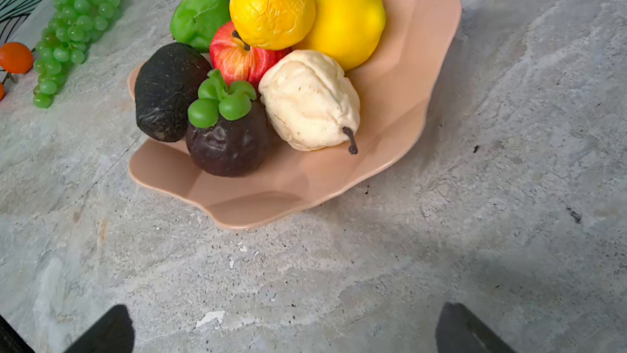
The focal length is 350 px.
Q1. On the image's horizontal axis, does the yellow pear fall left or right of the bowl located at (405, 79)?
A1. left

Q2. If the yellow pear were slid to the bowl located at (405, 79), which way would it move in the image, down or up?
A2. down

